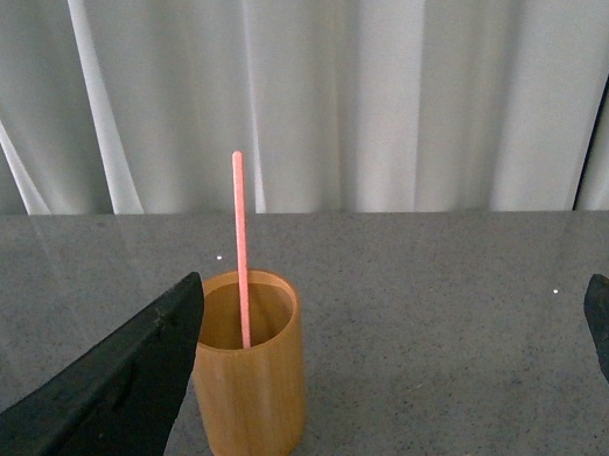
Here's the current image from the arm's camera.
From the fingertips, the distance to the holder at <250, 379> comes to 9 inches.
